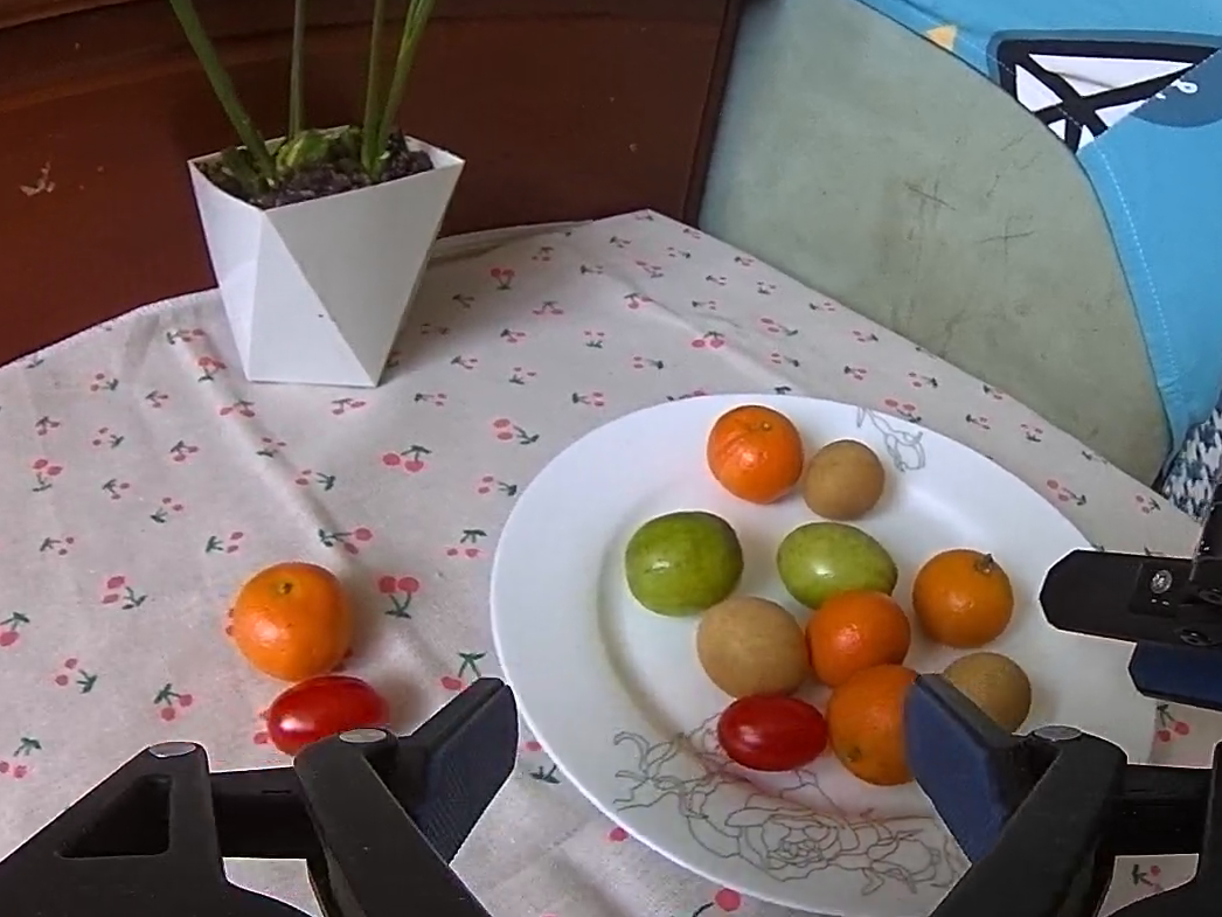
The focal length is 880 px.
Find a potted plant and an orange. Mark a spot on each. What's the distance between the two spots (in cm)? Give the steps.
Potted plant: at (317, 222), depth ~ 26.5 cm
Orange: at (752, 449), depth ~ 28.2 cm
Difference in the image plane ~ 16.6 cm
Depth difference = 28.2 - 26.5 = 1.7 cm
Straight-line distance = sqrt(difference in the image plane**2 + depth difference**2) = sqrt(16.6**2 + 1.7**2) = 16.7 cm
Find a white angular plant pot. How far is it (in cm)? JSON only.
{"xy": [317, 279], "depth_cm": 27.9}
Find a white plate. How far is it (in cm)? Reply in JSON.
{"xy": [609, 686], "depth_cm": 22.2}
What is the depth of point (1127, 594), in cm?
16.5
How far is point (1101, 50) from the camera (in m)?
0.342
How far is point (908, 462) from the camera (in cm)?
32.2
